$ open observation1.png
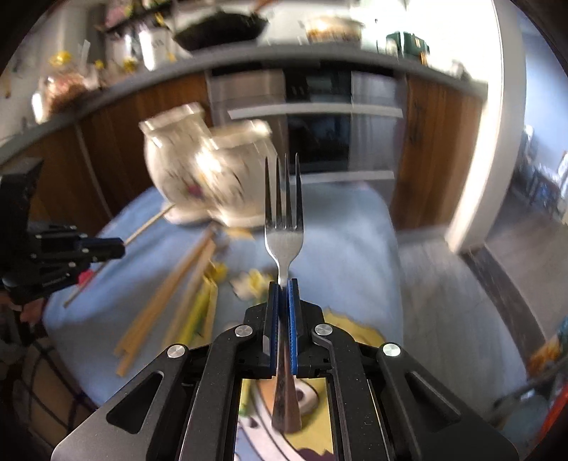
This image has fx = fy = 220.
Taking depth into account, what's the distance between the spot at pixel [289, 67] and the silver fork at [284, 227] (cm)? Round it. About 54 centimeters.
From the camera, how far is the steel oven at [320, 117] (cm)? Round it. About 55 centimeters.
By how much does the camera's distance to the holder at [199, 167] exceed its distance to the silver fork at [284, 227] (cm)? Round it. About 9 centimeters.
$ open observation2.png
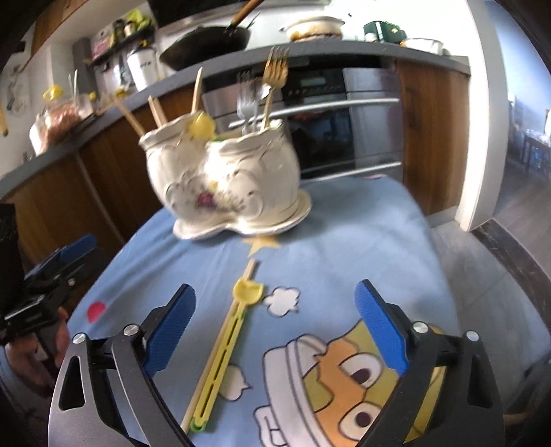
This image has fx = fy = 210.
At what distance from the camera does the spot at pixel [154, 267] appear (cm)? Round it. About 24 centimeters.
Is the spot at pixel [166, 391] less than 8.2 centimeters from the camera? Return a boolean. False
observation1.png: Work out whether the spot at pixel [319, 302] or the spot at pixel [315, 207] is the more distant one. The spot at pixel [315, 207].
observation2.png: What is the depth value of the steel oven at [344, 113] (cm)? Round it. About 52 centimeters.
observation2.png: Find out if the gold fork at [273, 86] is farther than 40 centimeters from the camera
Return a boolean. False
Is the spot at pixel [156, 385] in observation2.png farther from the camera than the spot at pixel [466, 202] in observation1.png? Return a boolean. False
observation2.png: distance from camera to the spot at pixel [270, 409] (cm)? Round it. About 10 centimeters.
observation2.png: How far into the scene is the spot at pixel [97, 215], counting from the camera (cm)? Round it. About 53 centimeters.
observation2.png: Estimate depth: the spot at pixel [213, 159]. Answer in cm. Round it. About 19 centimeters.
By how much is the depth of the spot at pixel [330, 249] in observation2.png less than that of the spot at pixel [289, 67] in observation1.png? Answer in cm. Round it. 25 centimeters.
